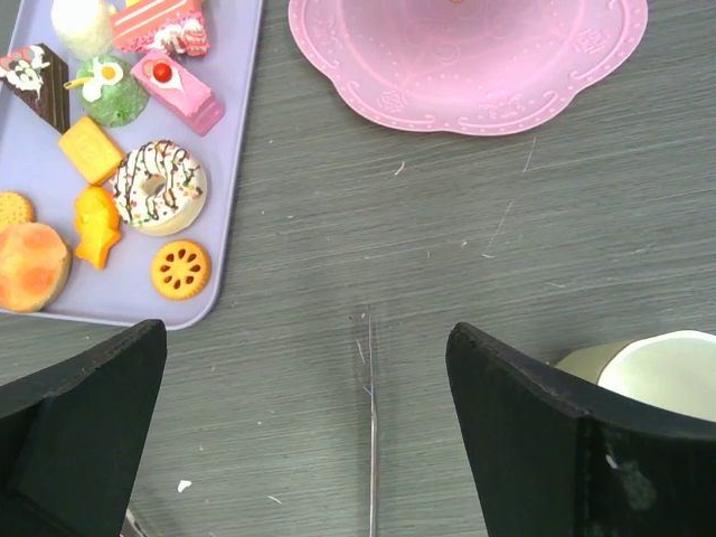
How far is the point at (581, 512) from where the picture was taken?
approximately 0.079 m

Depth of the point at (587, 374) from the viewer?
approximately 0.235 m

Quick one: depth of the point at (680, 208)?
approximately 0.347 m

Looking at this photo, what's the depth of the point at (62, 289)?
approximately 0.344 m

